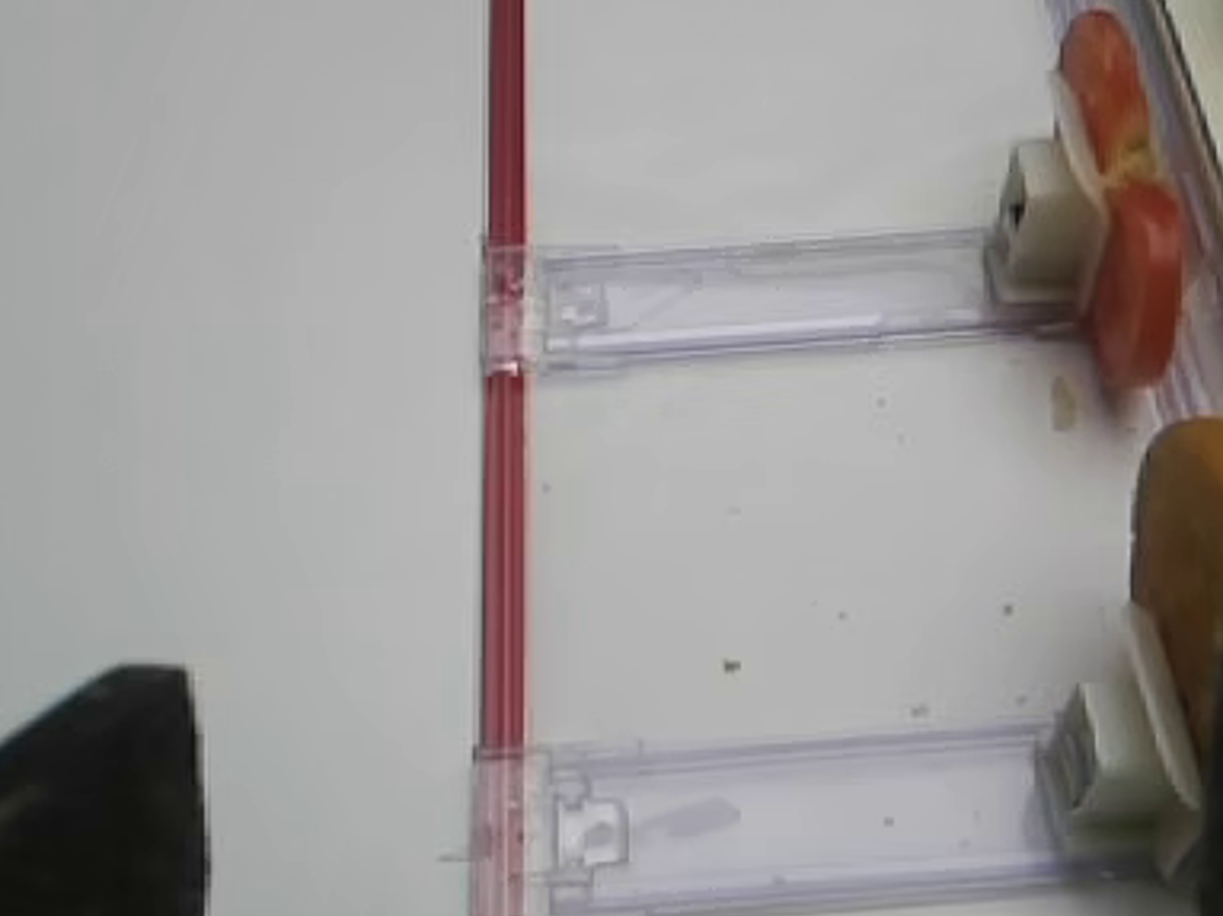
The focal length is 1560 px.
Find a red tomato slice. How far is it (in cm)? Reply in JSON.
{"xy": [1131, 311], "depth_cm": 34.8}
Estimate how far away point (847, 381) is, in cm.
39.4
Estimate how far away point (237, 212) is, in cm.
43.1
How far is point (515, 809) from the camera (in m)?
0.34
